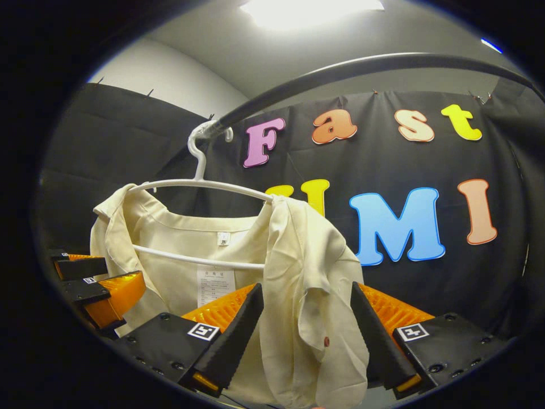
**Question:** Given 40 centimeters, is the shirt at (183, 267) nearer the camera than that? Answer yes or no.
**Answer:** yes

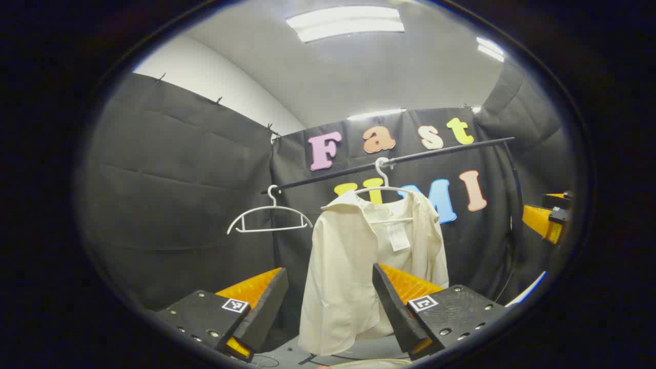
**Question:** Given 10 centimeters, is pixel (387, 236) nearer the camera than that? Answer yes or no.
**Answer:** no

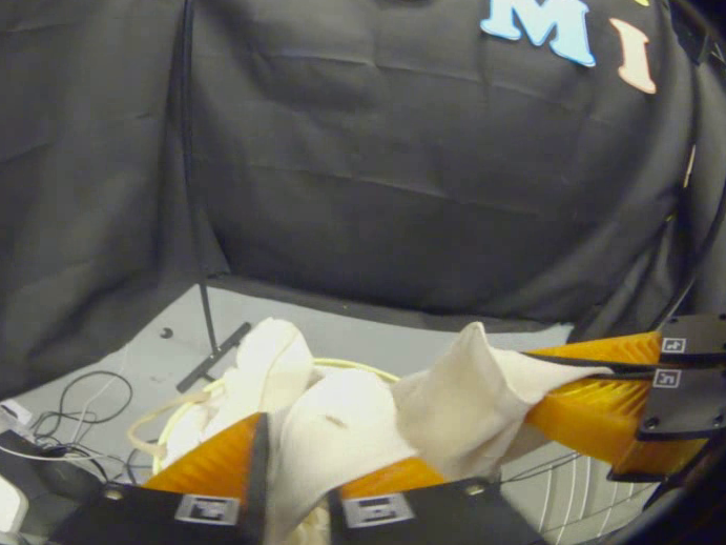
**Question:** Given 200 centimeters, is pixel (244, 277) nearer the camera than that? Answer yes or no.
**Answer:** yes

